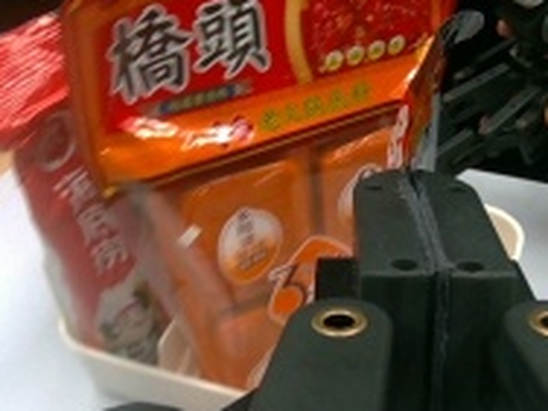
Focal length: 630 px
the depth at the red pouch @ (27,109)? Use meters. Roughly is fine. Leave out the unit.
0.25
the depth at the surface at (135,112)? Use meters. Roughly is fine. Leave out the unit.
0.26
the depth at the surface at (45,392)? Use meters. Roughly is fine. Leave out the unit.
0.38
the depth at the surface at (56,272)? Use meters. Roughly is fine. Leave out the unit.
0.32
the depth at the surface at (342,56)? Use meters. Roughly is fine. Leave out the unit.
0.29
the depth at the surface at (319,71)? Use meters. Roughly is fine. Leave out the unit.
0.29
